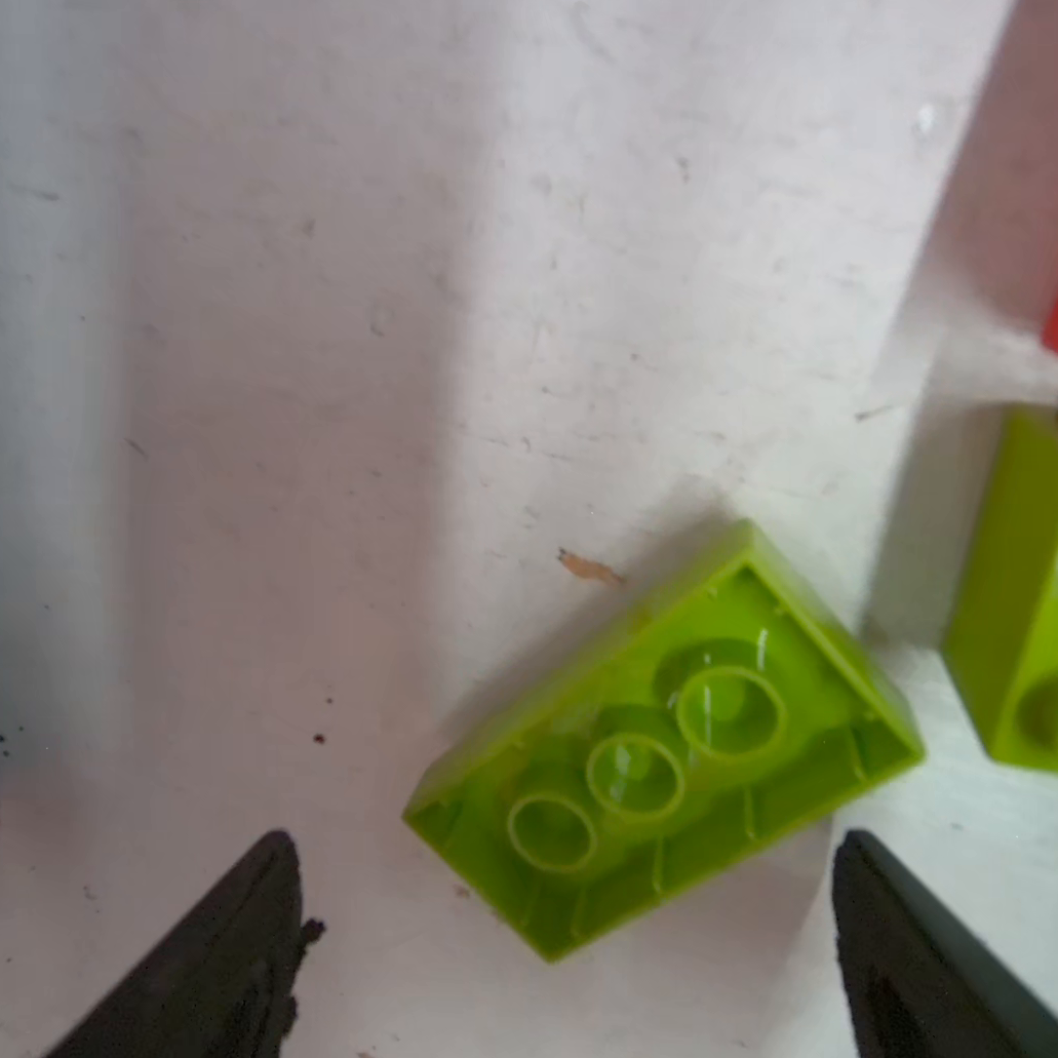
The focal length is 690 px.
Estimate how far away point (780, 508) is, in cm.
8.8
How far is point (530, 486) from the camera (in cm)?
9.4
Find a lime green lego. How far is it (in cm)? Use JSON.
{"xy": [721, 719], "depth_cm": 8.9}
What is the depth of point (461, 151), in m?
0.08
